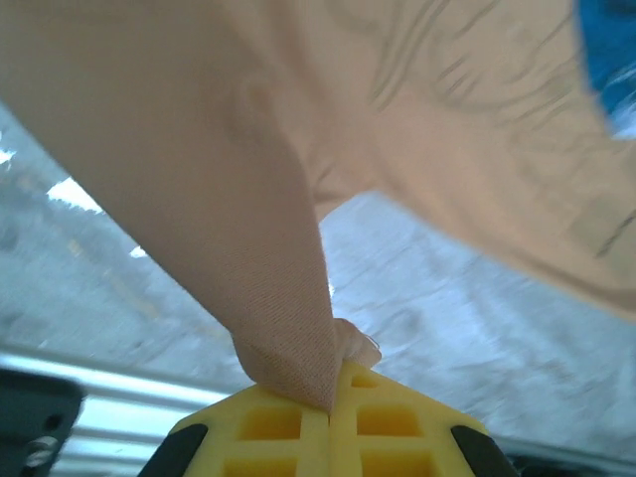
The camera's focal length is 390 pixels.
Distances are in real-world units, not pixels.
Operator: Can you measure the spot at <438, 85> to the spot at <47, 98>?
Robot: 16.8 cm
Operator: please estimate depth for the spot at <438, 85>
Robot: 19.2 cm
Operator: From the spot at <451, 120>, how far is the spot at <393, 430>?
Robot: 17.3 cm
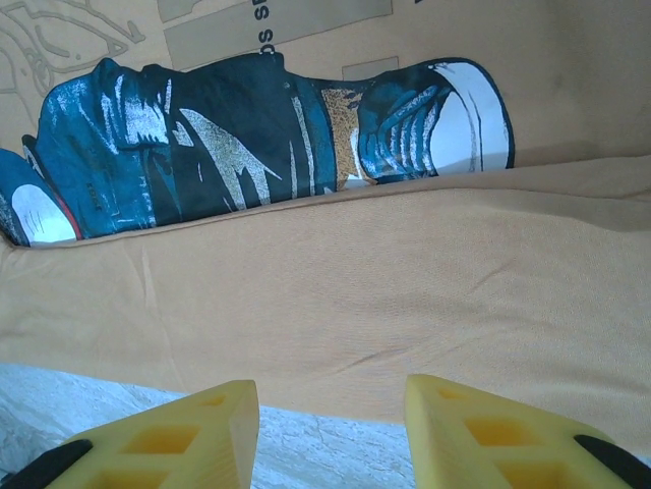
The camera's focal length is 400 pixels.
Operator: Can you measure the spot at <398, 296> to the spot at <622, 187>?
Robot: 8.4 cm
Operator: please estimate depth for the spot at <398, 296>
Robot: 16.3 cm
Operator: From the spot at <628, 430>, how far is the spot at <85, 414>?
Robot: 37.3 cm
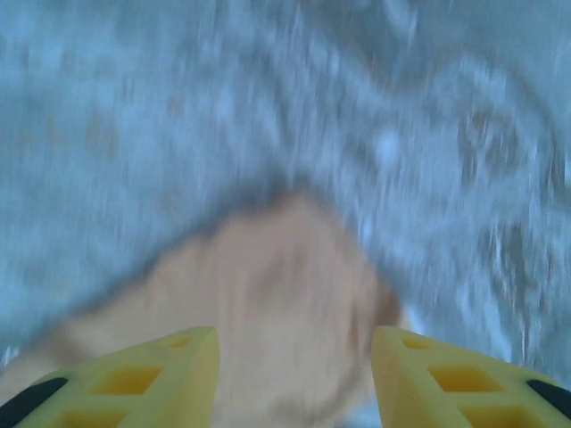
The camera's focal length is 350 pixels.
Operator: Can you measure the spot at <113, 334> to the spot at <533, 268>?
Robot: 26.1 cm
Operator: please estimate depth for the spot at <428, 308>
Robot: 21.8 cm
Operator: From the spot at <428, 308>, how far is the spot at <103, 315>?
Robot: 18.4 cm
